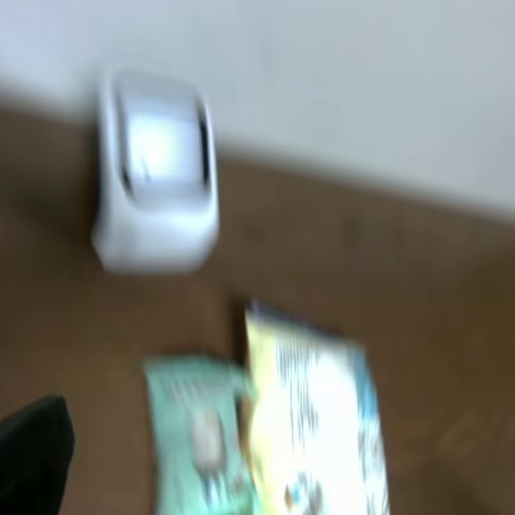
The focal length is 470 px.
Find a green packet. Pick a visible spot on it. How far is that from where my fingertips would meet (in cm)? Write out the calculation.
Where the fingertips would meet: at (287, 423), depth ~ 9.5 cm
Green packet: at (198, 385), depth ~ 32.5 cm
Forward = object depth - fingertip depth = 32.5 - 9.5 = 23.0 cm
Right of the fingertips ~ -6.5 cm
Down from the fingertips ~ 5.5 cm
Straight-line distance = sqrt(forward**2 + right**2 + down**2) = sqrt(23.0**2 + (-6.5)**2 + 5.5**2) = 24.5 cm
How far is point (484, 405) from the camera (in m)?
0.55
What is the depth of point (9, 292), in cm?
31.3
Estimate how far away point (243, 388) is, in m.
0.34
